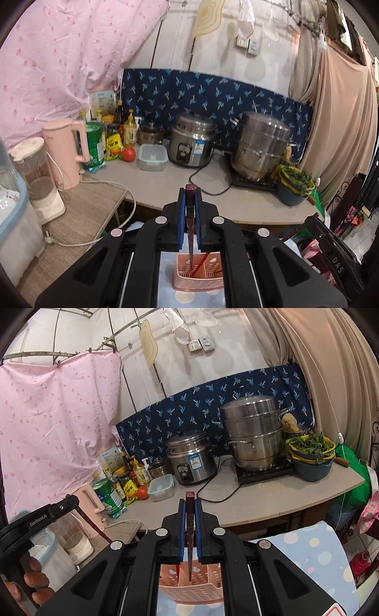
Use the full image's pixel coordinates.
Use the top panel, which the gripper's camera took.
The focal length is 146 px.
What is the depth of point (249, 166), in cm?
66.5
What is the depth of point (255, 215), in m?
0.540
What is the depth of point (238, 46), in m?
0.816
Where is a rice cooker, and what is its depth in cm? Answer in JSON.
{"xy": [192, 144], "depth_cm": 72.0}
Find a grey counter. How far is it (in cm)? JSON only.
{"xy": [166, 185], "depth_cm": 63.1}
